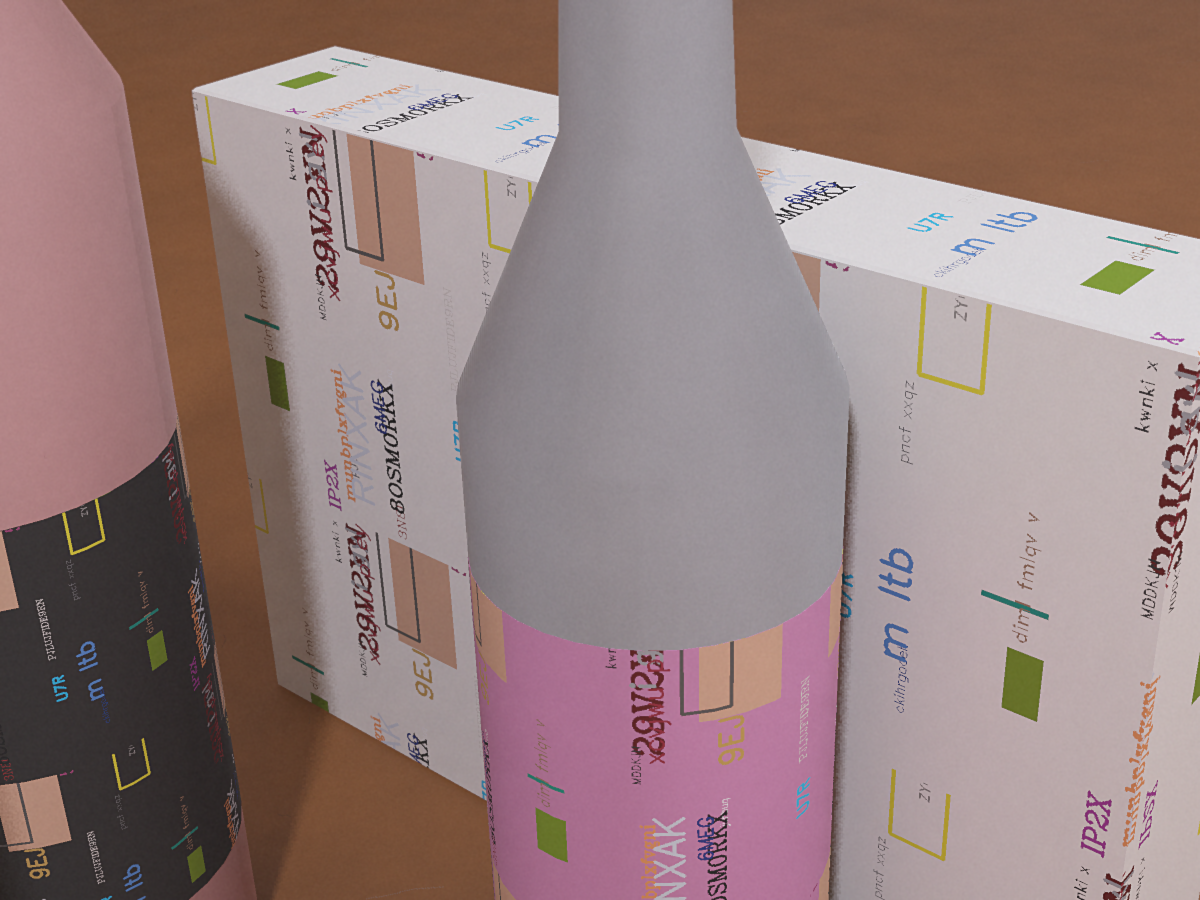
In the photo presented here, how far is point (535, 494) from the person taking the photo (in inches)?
12.20

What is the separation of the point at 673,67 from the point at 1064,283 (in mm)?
95

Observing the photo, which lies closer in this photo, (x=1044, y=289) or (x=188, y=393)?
(x=1044, y=289)

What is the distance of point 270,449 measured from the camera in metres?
0.515

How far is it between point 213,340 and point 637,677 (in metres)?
0.535

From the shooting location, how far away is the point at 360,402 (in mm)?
476

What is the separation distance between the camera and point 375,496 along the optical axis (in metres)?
0.489

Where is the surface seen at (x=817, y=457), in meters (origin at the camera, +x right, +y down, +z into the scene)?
(0.040, 0.001, 0.315)

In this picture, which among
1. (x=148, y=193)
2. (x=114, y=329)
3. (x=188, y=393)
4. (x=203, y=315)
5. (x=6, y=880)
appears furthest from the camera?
(x=148, y=193)

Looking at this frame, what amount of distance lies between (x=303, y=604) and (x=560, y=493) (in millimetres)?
249

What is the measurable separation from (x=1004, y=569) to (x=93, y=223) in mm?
197

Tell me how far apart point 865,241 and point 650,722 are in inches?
4.32

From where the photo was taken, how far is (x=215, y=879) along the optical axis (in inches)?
16.94

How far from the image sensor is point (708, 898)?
0.347 meters

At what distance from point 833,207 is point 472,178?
90 mm

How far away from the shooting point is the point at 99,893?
0.402 metres

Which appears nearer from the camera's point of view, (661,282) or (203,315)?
(661,282)

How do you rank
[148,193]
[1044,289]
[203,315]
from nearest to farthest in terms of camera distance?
[1044,289] < [203,315] < [148,193]

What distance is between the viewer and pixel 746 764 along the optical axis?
1.098 ft

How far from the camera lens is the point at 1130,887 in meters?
0.370

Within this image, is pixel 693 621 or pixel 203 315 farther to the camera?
pixel 203 315

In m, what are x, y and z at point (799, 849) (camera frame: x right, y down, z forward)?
(0.041, 0.083, 0.357)

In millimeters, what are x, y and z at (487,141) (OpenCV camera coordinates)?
(-28, -76, 423)
